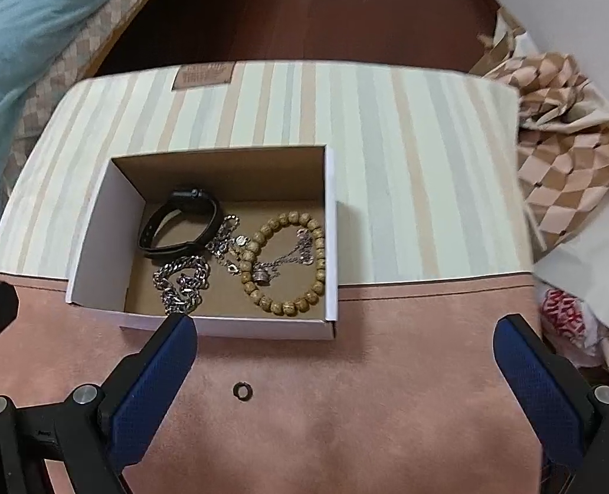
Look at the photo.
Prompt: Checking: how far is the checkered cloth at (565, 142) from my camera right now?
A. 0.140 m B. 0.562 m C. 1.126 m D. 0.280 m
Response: B

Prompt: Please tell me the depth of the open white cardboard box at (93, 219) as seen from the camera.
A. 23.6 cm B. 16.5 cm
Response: A

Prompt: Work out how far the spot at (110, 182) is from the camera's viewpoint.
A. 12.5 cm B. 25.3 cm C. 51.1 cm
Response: B

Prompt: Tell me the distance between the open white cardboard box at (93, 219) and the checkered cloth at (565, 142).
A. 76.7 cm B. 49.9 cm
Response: A

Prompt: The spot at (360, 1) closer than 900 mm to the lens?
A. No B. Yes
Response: A

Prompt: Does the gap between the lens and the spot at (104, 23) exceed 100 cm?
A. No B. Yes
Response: A

